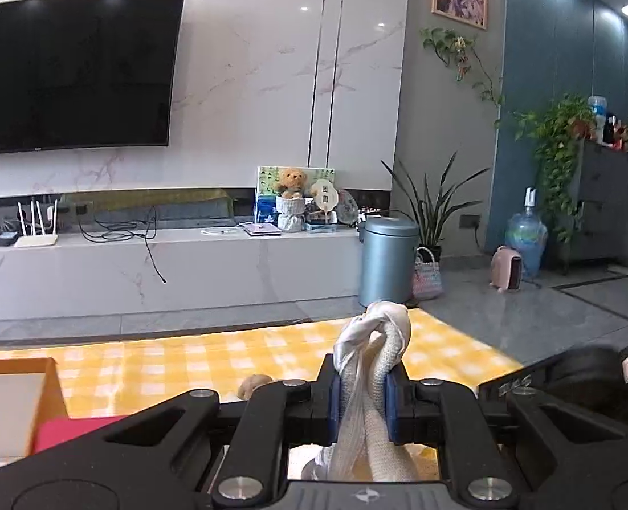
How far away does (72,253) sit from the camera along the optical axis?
4.796 feet

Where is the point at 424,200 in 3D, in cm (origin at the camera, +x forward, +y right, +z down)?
(226.2, 59.4, -29.7)

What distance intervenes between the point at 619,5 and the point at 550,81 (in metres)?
1.300

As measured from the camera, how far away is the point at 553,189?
8.164 feet

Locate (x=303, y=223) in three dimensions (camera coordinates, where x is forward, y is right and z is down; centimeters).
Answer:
(194.5, -4.9, -14.4)

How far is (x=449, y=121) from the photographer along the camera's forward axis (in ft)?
7.383

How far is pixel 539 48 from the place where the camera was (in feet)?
7.692

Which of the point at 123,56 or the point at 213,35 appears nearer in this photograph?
the point at 123,56

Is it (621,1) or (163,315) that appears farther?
(621,1)

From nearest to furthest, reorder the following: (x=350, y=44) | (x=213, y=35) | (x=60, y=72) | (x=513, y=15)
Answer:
(x=60, y=72), (x=213, y=35), (x=350, y=44), (x=513, y=15)

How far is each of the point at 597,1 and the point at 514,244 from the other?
88.75 inches

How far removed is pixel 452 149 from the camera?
230.7cm

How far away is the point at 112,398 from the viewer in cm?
43.9

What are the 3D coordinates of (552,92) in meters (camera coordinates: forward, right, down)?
(2.474, 1.613, -1.148)

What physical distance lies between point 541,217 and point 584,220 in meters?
0.342

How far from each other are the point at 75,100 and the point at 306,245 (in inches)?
46.16

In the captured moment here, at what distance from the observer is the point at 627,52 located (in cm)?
270.2

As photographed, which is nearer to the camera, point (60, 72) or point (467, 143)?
point (60, 72)

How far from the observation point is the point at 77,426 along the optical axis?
236 mm

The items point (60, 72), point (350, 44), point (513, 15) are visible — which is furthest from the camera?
point (513, 15)

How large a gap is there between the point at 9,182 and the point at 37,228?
0.844ft

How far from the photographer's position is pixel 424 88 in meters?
2.142

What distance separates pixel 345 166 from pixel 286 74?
541 millimetres
